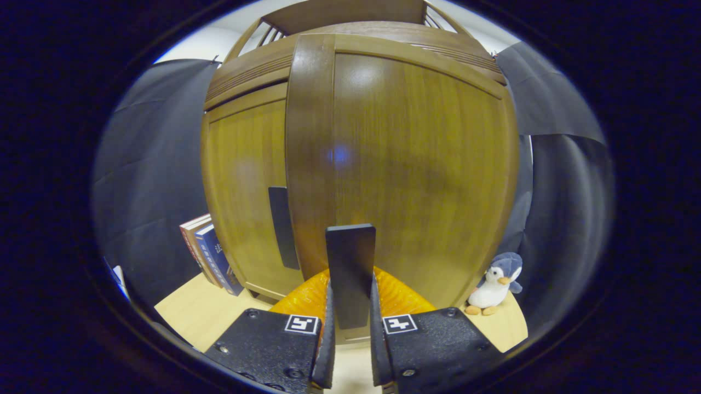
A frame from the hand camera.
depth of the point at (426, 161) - 0.12 metres
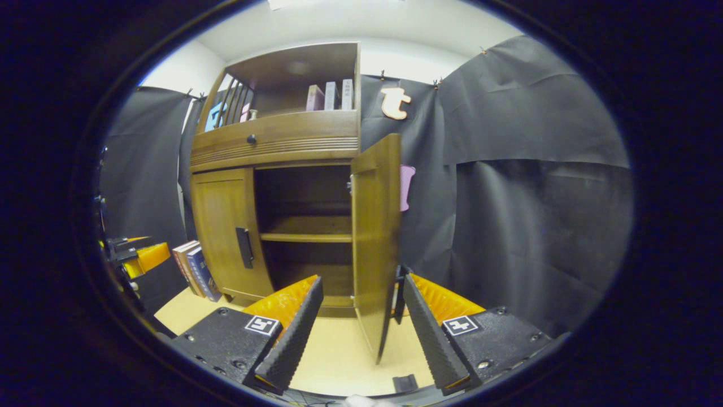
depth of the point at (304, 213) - 0.76 metres
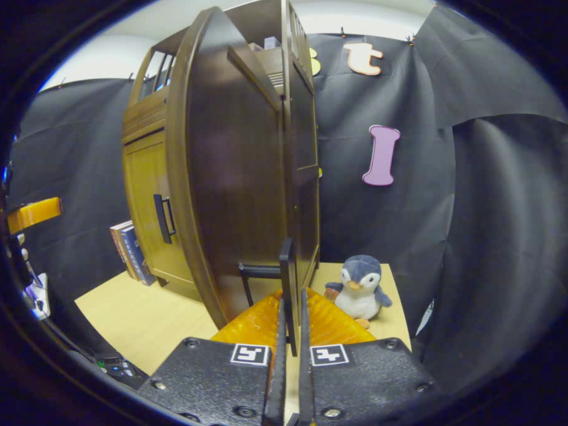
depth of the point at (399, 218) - 0.80 metres
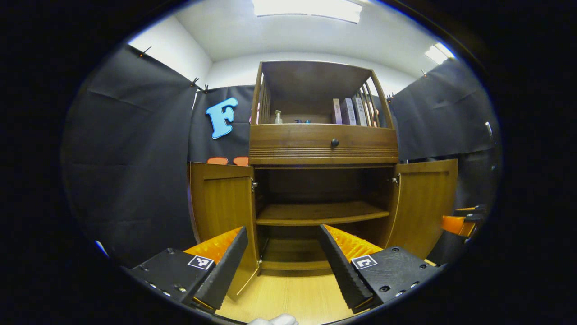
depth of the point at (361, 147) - 0.43 metres
